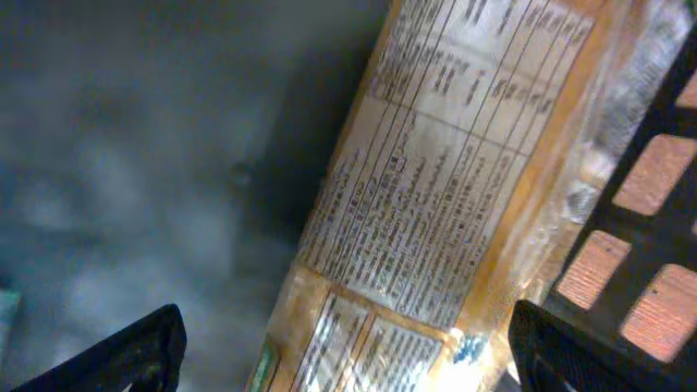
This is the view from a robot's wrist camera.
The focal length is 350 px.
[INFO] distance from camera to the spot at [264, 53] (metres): 0.106
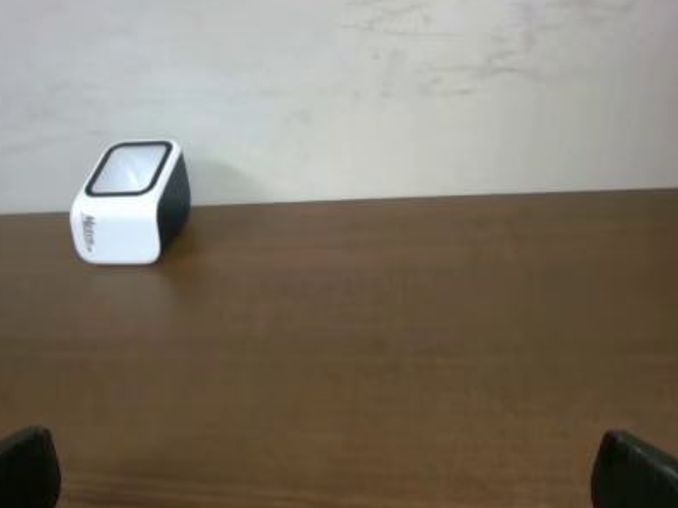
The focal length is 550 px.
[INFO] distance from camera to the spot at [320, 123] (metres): 0.597
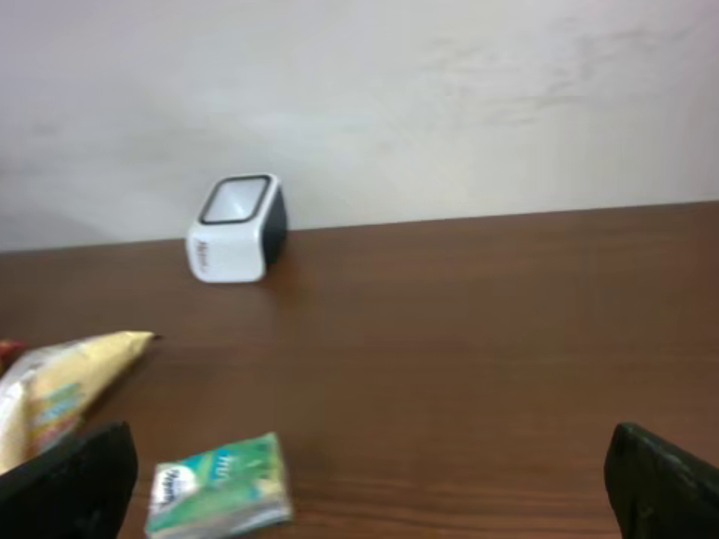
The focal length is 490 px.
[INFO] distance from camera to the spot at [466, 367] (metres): 0.373
